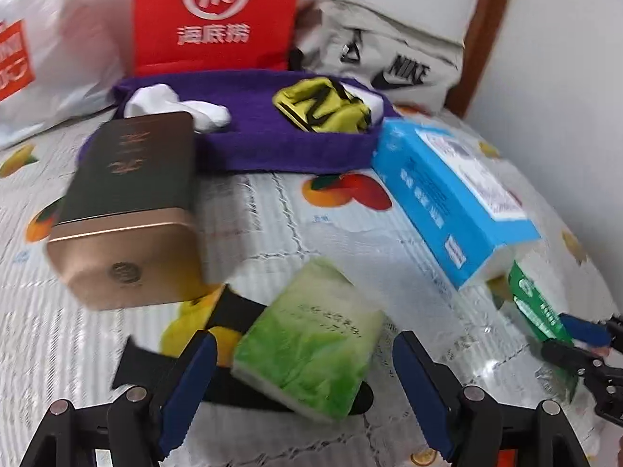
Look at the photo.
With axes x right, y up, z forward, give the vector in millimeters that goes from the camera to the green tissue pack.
[1, -39, 121]
